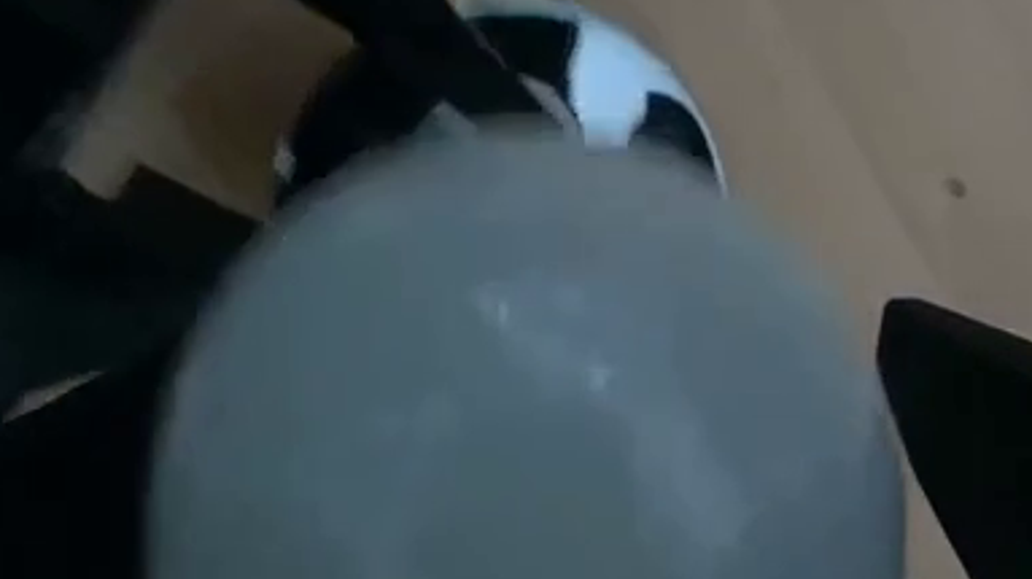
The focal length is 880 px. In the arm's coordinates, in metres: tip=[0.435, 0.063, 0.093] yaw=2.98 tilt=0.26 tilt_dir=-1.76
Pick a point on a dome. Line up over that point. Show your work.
Dome: pixel (526, 397)
Spot straight below the gripper: (590, 320)
Offset right in the picture ≈ -0.009 m
Offset up in the picture ≈ 0.007 m (measured in the arm's xy plane; from this camera angle, the point appears below the landing spot)
Picture right, in the arm's axes = (cos(yaw), sin(yaw)) = (cos(2.98), sin(2.98)) = (-0.987, 0.161)
Picture up, in the arm's axes = (-sin(yaw), cos(yaw)) = (-0.161, -0.987)
Move = offset right × picture right + offset up × picture up = -0.009 × (-0.987, 0.161) + 0.007 × (-0.161, -0.987) = (0.008, -0.008) m
New position = tip + move = (0.435, 0.063) + (0.008, -0.008) = (0.443, 0.055) m
Length of the move = √(0.008² + (-0.008)²) = 0.011 m
Already lined up (within 0.02 m)? 0.011 < 0.02, so yes
